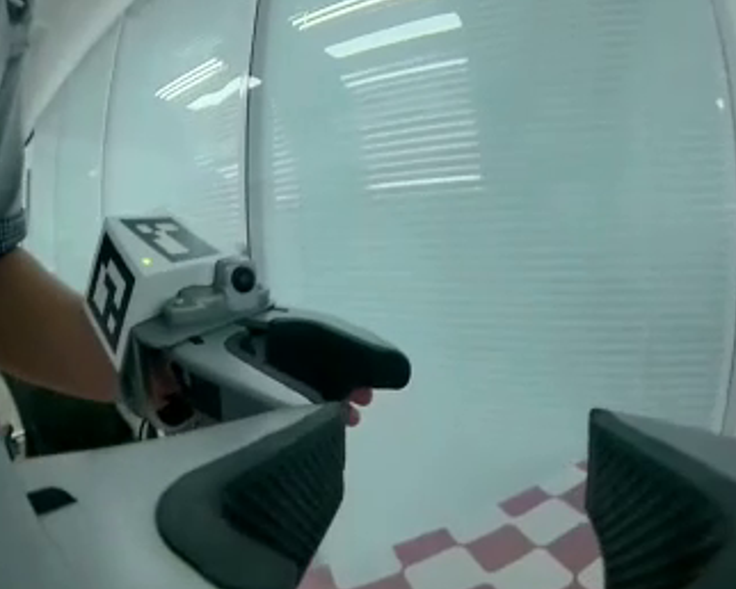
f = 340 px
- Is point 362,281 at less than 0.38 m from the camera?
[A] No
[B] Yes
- A
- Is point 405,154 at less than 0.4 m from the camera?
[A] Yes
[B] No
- B
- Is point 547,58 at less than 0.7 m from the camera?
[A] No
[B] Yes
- B
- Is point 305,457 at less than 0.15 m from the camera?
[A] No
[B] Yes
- B
